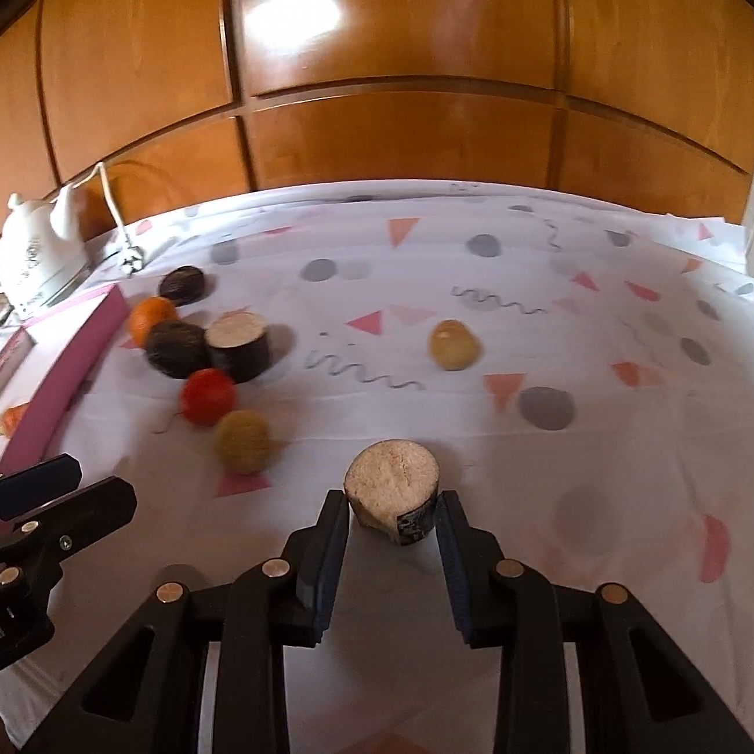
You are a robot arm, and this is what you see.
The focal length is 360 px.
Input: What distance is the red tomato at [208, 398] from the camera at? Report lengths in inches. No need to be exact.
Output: Approx. 6 in.
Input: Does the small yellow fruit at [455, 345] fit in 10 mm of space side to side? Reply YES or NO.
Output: NO.
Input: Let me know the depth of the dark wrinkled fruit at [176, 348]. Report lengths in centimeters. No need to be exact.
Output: Approx. 18 cm.
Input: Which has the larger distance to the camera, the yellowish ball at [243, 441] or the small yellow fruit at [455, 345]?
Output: The small yellow fruit.
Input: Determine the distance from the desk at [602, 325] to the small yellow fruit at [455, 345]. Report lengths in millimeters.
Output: Approx. 126 mm.
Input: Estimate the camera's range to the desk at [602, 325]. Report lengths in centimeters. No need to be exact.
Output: Approx. 22 cm.
